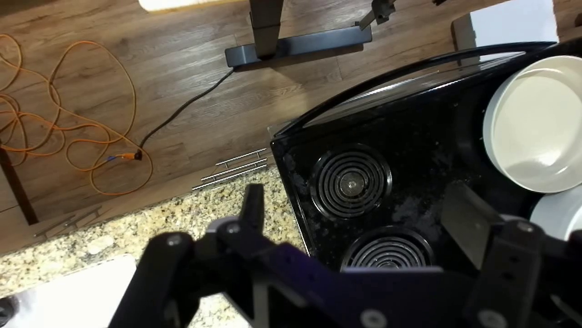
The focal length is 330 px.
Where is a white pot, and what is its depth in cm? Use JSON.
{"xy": [538, 123], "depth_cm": 73.8}
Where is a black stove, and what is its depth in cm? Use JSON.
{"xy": [422, 136], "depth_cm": 71.2}
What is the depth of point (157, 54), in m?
1.502
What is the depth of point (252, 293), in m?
0.101
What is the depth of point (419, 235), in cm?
73.3
